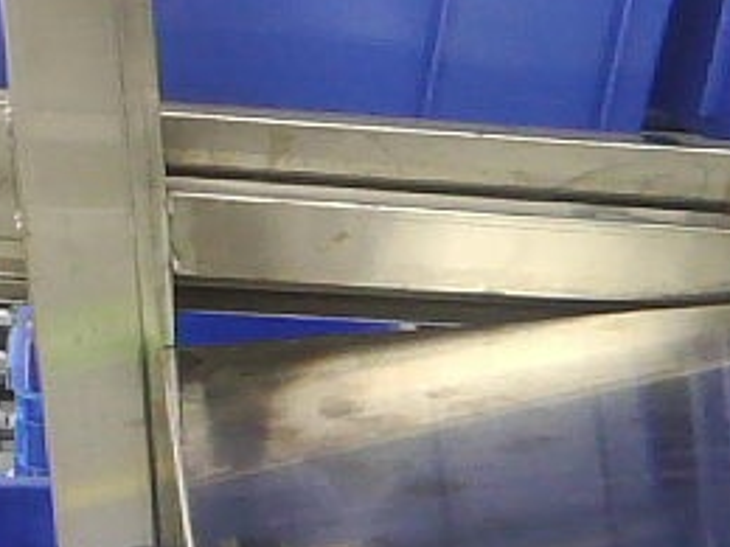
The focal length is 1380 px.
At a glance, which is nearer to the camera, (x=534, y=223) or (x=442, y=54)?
(x=534, y=223)

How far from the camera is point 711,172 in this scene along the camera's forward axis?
71.0cm

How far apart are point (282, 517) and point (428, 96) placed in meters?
0.34

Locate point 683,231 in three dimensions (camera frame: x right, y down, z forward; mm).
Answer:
(148, -20, 674)

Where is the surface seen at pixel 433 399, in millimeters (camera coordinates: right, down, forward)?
(28, 52, 576)

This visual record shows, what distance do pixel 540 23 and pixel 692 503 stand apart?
0.34 meters

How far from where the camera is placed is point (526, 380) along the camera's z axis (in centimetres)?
59.6

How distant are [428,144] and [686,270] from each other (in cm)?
13.5

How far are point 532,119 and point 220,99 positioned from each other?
0.17 meters

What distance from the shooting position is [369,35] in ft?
2.44

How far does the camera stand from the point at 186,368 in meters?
0.61

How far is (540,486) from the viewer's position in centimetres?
50.6

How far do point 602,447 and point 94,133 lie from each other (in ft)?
0.81

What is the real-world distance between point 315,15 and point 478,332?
20.0cm

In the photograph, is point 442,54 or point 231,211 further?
point 442,54

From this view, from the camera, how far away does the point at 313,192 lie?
645 millimetres

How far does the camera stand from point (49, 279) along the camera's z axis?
1.986ft

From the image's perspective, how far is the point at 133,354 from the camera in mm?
625

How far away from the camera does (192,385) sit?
1.949 feet

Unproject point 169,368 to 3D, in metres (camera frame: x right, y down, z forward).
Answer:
(-0.087, 0.043, 0.617)
